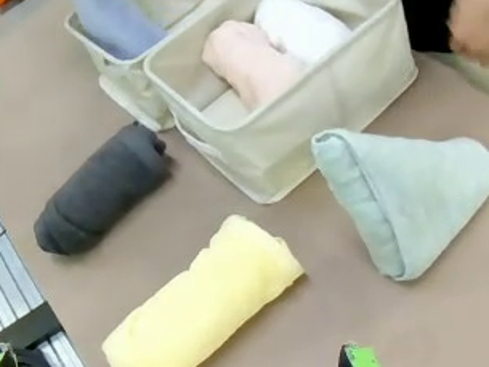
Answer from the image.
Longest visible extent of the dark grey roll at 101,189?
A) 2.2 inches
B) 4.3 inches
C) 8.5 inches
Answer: C
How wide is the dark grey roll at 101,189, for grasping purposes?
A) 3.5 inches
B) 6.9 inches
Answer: A
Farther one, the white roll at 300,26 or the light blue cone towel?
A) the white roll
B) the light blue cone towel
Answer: B
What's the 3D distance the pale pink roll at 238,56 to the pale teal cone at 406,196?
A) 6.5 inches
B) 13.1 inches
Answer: B
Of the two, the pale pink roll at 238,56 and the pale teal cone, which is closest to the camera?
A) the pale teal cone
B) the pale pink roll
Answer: A
